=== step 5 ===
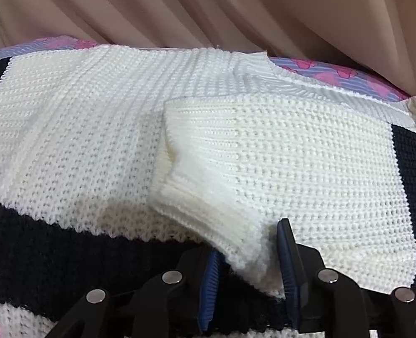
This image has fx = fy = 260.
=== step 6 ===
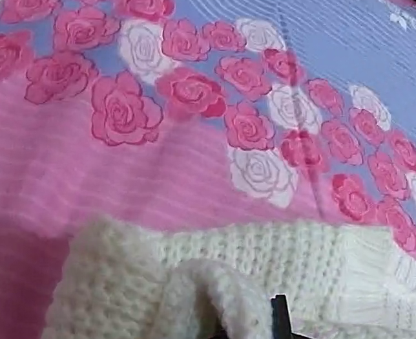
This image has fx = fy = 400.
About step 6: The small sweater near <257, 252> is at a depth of 14 cm.
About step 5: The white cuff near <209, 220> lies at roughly 11 cm from the camera.
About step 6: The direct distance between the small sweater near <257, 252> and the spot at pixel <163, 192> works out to 4 cm.
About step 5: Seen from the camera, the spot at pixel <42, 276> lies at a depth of 10 cm.
